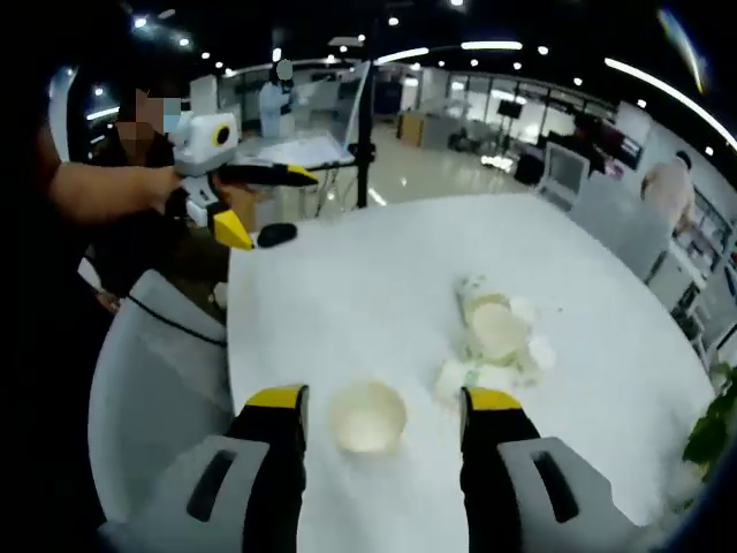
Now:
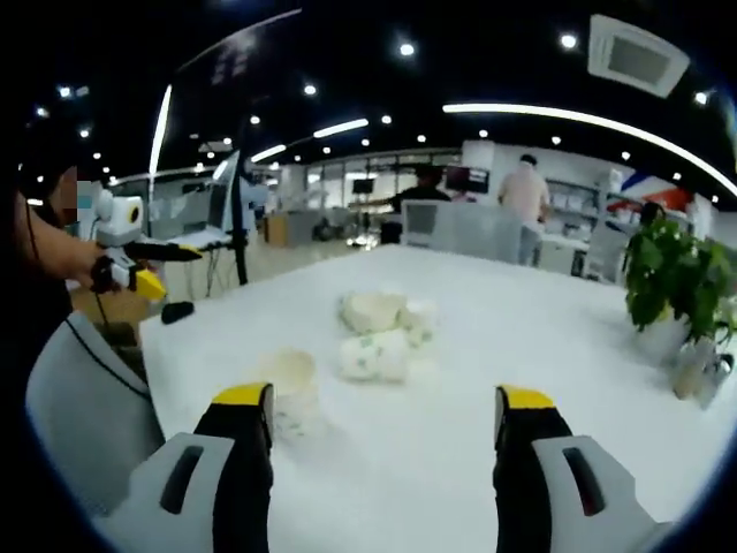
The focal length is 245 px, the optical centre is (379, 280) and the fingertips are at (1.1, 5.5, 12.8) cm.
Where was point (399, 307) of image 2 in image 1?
[518, 344]
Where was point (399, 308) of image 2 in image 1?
[517, 346]
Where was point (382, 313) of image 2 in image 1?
[499, 344]
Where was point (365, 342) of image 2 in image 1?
[471, 376]
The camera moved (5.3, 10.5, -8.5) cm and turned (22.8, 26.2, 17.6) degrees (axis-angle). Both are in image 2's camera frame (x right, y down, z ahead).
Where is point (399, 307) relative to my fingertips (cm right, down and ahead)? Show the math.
Same point in image 1: (518, 344)
Lens distortion: noticeable, but triangulation still works here
Without the rotation = (518, 344) rotated by (-22.8, -26.2, -17.6) degrees = (431, 413)
Disparity in y = 413 - 307 = 106 px
Pixels from centre = 413 - 280 = 133 px
Depth = (focal length * move down - pixels from centre * move ahead) / disparity = (245 * 10.5 - 133 * (-8.5)) / 106 = (2572.5 - (-1130.5)) / 106 = 3703 / 106 = 34.9 cm
Right of the camera = (x - centre x) * depth / focal length = (399 - 379) * 34.9 / 245 = 2.8 cm
Down from the camera = (y - centre y) * depth / focal length = (307 - 280) * 34.9 / 245 = 3.8 cm
Offset = (right, down, depth) - fingertips = (2.8, 3.8, 34.9) - (1.1, 5.5, 12.8) = (1.7, -1.7, 22.1) cm
Between the fingers? no
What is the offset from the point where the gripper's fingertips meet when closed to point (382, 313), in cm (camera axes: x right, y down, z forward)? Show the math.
Same point in image 1: (499, 344)
Lens distortion: noticeable, but triangulation still works here
Without the rotation = (499, 344) rotated by (-22.8, -26.2, -17.6) degrees = (417, 422)
Disparity in y = 422 - 313 = 109 px
Pixels from centre = 422 - 280 = 142 px
Depth = (focal length * move down - pixels from centre * move ahead) / disparity = (245 * 10.5 - 142 * (-8.5)) / 109 = (2572.5 - (-1207)) / 109 = 3779.5 / 109 = 34.7 cm
Right of the camera = (x - centre x) * depth / focal length = (382 - 379) * 34.7 / 245 = 0.4 cm
Down from the camera = (y - centre y) * depth / focal length = (313 - 280) * 34.7 / 245 = 4.7 cm
Offset = (right, down, depth) - fingertips = (0.4, 4.7, 34.7) - (1.1, 5.5, 12.8) = (-0.7, -0.8, 21.9) cm
Between the fingers? no
